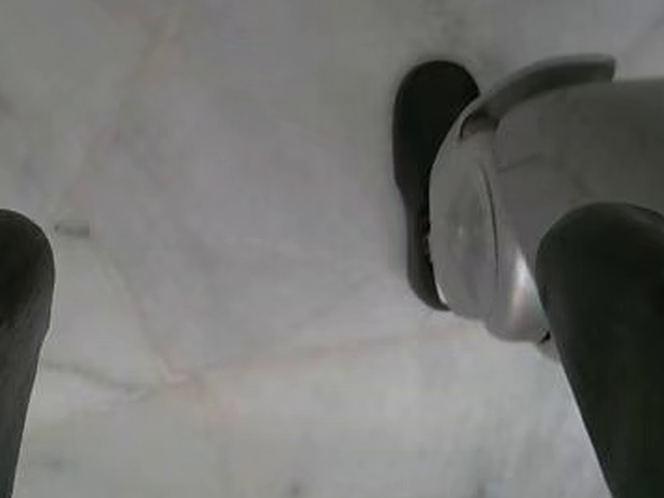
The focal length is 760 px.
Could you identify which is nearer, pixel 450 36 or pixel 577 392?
pixel 577 392

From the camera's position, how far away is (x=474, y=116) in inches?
11.16

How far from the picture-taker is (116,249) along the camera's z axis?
1.942ft

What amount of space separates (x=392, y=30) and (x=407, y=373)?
0.885 feet

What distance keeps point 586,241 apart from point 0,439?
7.4 cm

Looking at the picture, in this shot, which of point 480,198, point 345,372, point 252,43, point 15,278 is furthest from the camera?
point 345,372

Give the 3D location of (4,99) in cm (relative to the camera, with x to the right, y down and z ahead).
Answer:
(-25.3, -11.5, 55.8)

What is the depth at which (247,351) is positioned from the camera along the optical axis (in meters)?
0.617

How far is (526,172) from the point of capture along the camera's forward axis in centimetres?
22.1

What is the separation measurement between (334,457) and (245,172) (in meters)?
0.249

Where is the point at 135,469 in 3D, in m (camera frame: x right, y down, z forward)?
(-0.167, 0.186, 0.638)

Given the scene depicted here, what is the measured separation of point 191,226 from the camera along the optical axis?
0.590m

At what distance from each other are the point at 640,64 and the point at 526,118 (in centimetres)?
39.2

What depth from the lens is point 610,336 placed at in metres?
0.090

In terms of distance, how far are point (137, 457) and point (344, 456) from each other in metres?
0.173

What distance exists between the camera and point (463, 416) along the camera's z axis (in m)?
0.638

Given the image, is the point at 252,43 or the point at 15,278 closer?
the point at 15,278

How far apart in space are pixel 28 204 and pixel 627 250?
0.561 meters

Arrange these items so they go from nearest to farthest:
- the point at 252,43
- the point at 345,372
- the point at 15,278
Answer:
the point at 15,278
the point at 252,43
the point at 345,372

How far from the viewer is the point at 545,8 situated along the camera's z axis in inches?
22.14

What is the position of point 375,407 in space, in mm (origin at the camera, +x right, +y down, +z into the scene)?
(34, 128, 633)

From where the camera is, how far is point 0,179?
1.884 feet

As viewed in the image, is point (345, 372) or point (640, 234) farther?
point (345, 372)
